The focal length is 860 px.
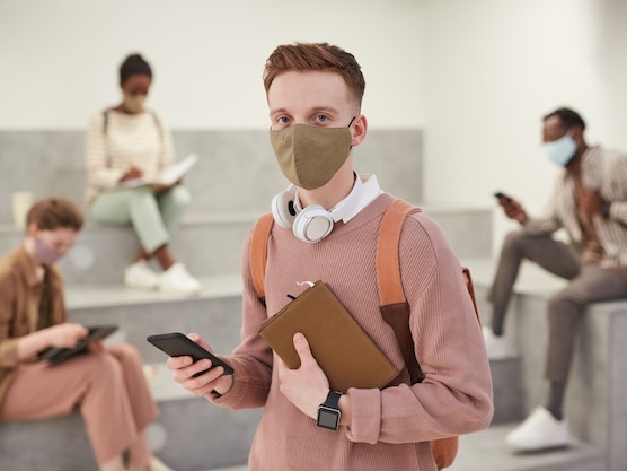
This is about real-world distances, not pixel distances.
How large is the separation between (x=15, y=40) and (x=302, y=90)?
12.9 feet

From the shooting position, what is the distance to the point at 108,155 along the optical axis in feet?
14.4

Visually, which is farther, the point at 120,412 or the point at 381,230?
the point at 120,412

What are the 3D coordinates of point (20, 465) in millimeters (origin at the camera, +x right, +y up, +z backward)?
(-1006, -791, -2960)

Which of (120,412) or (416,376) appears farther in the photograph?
(120,412)

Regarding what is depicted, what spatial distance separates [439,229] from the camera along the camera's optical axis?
126 cm

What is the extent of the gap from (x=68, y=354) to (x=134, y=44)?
253cm

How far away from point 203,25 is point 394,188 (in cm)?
157

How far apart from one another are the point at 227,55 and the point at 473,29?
1.45 m

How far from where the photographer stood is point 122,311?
3.61 metres

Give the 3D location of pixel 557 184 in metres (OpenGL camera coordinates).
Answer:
(1.03, 0.21, -3.61)

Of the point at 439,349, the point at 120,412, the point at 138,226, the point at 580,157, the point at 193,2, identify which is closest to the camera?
the point at 439,349

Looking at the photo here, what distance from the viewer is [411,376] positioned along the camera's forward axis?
1.29 metres

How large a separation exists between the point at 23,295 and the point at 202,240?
1562 mm

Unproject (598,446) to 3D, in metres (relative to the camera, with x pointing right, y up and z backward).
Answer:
(1.11, -0.82, -3.34)

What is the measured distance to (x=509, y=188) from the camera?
4799 mm

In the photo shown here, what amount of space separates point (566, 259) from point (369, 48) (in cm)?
228

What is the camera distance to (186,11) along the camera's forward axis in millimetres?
5000

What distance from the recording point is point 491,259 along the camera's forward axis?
496cm

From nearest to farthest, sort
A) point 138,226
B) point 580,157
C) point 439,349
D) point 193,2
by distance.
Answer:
point 439,349 < point 580,157 < point 138,226 < point 193,2

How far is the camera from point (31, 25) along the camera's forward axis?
472cm

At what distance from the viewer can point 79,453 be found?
3.03 metres

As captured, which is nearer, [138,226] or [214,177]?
[138,226]
